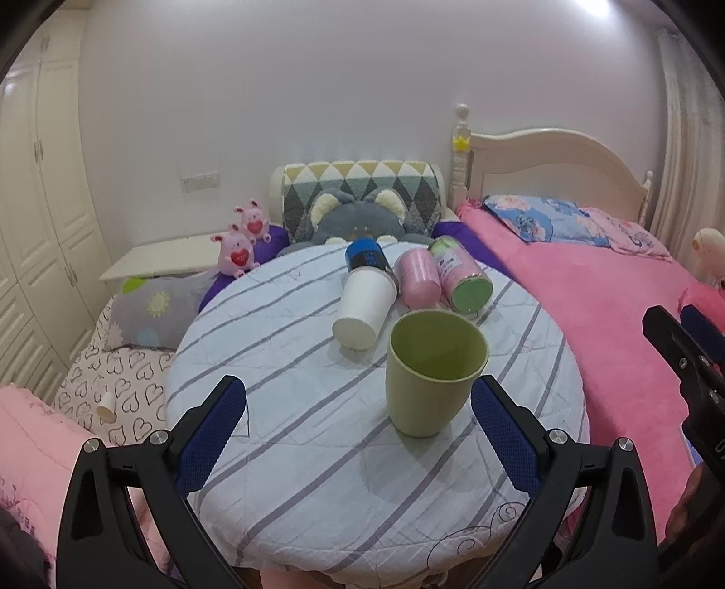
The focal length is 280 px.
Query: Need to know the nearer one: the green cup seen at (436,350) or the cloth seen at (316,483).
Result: The cloth.
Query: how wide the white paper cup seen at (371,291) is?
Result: Approximately 58 mm.
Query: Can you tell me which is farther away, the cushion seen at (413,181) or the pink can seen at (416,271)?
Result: The cushion.
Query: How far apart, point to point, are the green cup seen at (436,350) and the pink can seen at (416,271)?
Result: Approximately 164 mm.
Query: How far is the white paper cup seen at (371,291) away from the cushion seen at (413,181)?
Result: Approximately 929 mm.
